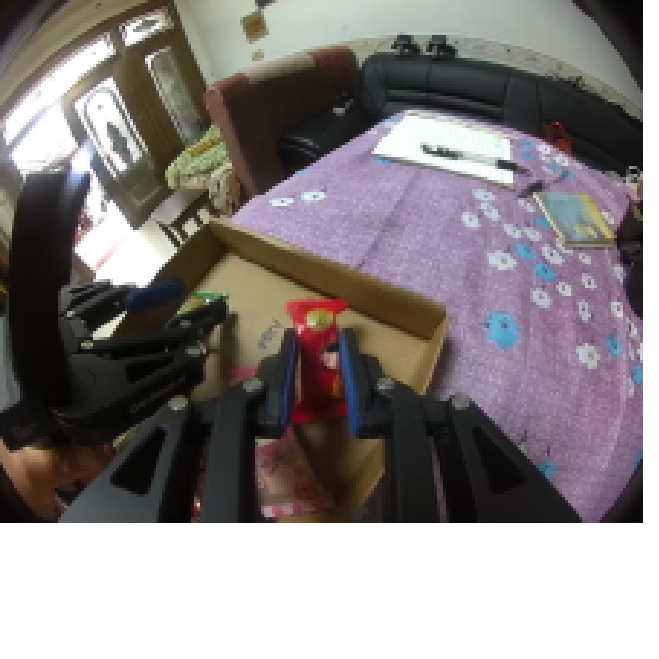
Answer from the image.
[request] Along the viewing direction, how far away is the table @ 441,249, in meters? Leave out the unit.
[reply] 0.180
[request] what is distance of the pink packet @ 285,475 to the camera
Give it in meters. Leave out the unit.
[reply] 0.090
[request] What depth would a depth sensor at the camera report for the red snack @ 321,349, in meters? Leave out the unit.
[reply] 0.119
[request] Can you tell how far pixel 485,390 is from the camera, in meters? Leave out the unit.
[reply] 0.108
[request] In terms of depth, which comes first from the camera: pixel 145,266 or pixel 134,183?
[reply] pixel 145,266
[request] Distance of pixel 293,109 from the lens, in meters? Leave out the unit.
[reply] 1.066
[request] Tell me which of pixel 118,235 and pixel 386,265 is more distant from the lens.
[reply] pixel 118,235
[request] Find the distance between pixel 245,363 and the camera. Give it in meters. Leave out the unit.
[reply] 0.151
